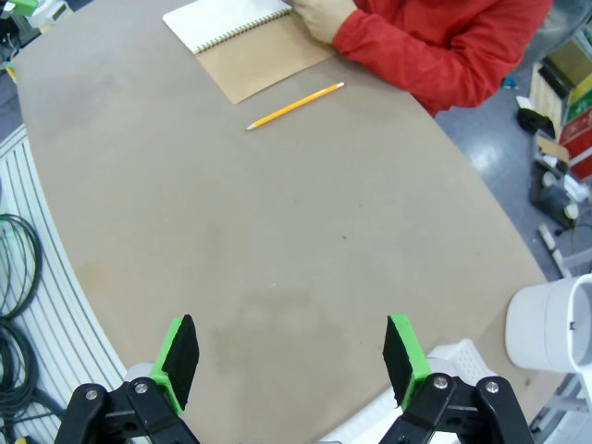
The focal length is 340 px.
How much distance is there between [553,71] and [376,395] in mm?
2564

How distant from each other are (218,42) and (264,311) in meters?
0.450

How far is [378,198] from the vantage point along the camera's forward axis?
1.522 feet

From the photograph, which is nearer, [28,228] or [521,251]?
[521,251]

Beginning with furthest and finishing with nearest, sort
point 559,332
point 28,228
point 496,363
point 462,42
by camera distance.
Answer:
point 28,228
point 462,42
point 496,363
point 559,332

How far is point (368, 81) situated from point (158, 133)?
0.348m

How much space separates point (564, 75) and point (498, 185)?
52.33 inches

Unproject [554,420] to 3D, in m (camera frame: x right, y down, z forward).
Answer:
(1.330, 0.984, 1.143)

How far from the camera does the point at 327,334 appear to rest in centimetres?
41.1

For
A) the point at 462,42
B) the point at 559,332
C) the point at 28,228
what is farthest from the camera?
the point at 28,228

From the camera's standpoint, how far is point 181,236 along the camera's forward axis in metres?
0.428

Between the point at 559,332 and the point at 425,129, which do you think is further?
the point at 425,129

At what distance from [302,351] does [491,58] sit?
550mm

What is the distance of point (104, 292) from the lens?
1.308 feet

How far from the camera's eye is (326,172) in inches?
18.38

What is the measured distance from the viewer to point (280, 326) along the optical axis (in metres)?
0.410

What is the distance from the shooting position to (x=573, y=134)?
1488 mm

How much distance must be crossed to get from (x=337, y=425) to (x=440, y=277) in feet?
0.809

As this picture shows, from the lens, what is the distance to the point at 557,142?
5.222ft

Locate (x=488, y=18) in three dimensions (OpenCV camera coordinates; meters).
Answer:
(0.325, -0.357, 0.418)

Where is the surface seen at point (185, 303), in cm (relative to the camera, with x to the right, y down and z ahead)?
(-14.2, 9.5, 40.6)

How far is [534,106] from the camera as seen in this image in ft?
5.423

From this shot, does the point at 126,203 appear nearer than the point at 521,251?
Yes
